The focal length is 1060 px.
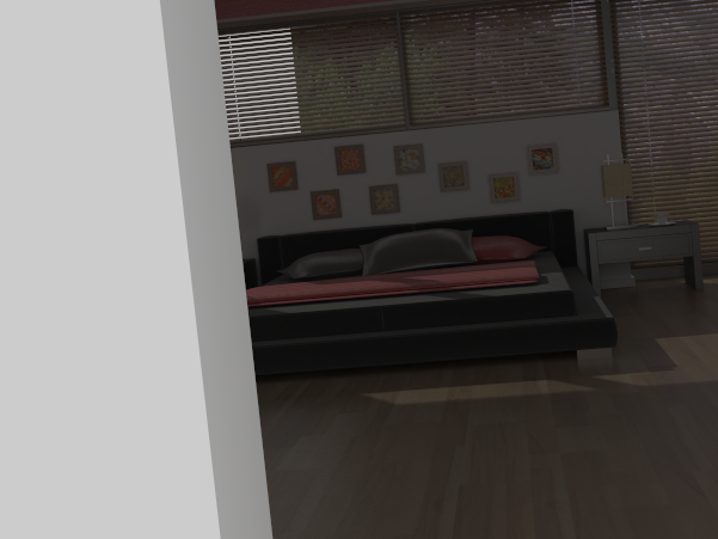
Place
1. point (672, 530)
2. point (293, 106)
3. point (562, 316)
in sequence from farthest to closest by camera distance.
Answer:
point (293, 106) → point (562, 316) → point (672, 530)

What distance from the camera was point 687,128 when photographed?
732 centimetres

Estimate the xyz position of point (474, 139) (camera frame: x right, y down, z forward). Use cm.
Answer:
(79, -89, 719)

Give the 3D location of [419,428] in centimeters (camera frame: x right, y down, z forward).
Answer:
(23, 58, 390)

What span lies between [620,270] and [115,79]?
646cm

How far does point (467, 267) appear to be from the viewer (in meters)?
6.05

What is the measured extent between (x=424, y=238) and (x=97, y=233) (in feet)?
18.4

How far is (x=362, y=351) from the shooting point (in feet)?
16.2

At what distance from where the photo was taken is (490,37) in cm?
744

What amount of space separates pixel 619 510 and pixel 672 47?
5151mm

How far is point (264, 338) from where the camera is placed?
5.16m

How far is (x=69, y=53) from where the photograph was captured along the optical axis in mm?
1019

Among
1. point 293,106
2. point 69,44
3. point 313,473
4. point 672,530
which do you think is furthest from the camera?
point 293,106

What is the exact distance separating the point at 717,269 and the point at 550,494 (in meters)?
4.85

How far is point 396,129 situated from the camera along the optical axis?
7.52 m

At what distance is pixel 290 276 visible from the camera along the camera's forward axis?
261 inches

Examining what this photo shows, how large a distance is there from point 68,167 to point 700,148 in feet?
22.4

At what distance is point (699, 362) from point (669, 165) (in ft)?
10.4

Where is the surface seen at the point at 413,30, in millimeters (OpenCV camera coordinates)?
(392, -1701, 7507)

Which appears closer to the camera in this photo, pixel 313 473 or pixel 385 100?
pixel 313 473

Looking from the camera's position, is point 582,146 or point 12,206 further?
point 582,146

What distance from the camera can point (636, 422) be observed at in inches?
144

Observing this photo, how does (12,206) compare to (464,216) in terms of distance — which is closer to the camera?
(12,206)
